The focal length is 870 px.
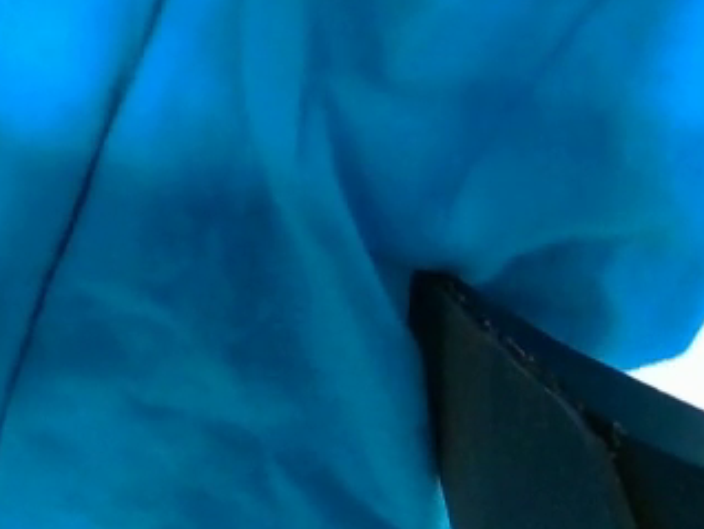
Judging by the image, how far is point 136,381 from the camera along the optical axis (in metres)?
0.145

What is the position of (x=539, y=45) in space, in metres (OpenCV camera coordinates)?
(0.027, -0.032, 0.131)

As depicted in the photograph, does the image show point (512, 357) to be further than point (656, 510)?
Yes

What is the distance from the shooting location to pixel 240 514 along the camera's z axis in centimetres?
15.4

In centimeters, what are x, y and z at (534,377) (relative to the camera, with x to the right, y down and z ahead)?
(2.0, 1.2, 10.2)

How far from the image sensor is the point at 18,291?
0.141 metres

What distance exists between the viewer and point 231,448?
0.149 metres

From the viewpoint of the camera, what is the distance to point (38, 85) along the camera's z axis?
131mm

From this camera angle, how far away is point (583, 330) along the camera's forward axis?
145 mm

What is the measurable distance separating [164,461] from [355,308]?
0.144 ft

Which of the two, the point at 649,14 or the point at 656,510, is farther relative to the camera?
the point at 649,14

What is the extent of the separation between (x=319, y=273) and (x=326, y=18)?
0.129ft

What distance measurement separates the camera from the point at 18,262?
0.459 ft

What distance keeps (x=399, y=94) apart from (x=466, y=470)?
55 mm

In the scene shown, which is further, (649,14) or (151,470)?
(151,470)

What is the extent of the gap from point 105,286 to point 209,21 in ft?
0.152

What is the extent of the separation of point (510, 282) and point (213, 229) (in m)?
0.047

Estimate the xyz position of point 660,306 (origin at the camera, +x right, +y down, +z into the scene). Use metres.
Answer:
(0.048, 0.006, 0.145)

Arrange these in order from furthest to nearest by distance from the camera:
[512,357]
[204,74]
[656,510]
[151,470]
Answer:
[151,470], [204,74], [512,357], [656,510]

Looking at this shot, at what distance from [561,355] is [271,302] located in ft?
0.159

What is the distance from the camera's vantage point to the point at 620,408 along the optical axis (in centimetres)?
9.4

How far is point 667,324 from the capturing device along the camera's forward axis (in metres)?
0.147

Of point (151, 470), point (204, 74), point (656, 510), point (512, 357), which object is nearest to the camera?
point (656, 510)
